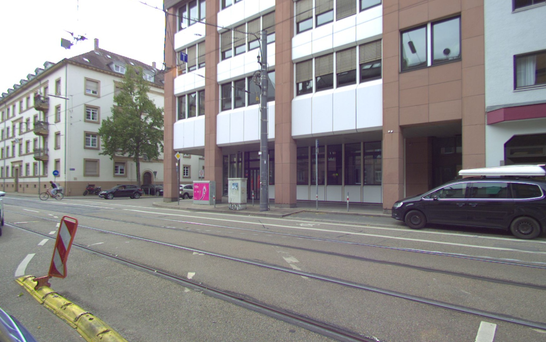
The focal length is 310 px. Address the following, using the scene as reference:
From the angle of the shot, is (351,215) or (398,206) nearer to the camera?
(398,206)

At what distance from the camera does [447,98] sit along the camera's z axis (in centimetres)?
1247

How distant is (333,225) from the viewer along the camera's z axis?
38.4 ft

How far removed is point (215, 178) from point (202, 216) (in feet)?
20.1

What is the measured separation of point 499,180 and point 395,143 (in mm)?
4576

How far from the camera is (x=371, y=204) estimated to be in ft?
59.7

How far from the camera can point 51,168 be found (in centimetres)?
3807

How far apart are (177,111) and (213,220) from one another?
1344cm

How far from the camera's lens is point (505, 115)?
10923mm

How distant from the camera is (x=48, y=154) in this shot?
3879 centimetres

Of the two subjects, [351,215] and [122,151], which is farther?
[122,151]

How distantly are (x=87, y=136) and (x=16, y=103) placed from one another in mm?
21650

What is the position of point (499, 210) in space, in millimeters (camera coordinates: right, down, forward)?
(6635, 1123, 9307)

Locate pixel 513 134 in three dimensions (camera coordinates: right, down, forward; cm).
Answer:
(846, -125, 1122)

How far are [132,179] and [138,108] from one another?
9.40m

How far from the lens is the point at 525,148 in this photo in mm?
14102

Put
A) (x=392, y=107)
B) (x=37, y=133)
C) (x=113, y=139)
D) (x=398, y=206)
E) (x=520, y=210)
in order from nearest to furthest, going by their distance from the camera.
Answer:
(x=520, y=210) < (x=398, y=206) < (x=392, y=107) < (x=113, y=139) < (x=37, y=133)

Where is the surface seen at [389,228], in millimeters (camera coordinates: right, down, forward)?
(4061, 1953, 10983)

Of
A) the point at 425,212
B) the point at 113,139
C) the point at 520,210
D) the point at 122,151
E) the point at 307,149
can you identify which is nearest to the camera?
the point at 520,210

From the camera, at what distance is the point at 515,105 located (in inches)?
425

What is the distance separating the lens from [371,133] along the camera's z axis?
1557 cm

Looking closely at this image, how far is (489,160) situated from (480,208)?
118 inches
